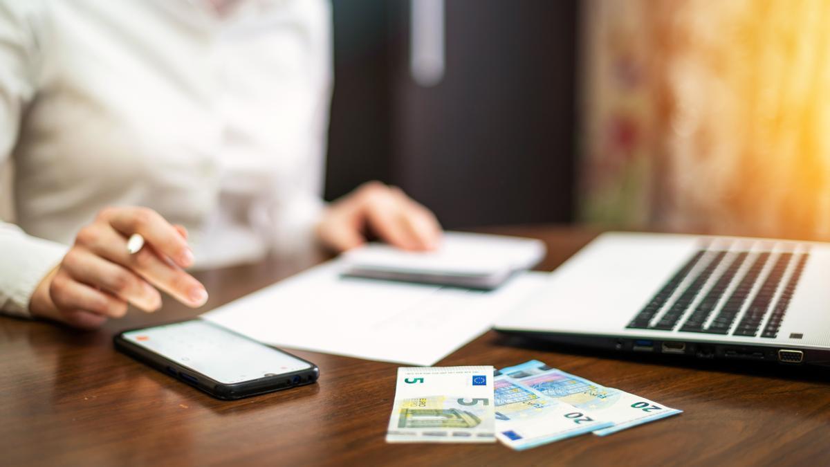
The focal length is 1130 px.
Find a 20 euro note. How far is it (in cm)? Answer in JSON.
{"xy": [589, 396], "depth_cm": 71.6}
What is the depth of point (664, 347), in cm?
77.1
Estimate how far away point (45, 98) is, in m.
1.067
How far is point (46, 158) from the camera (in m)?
1.087
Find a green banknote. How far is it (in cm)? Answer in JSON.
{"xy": [443, 405], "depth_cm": 69.9}
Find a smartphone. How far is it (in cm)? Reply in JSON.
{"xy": [216, 359], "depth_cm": 77.0}
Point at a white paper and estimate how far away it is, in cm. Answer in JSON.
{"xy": [371, 315], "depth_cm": 92.3}
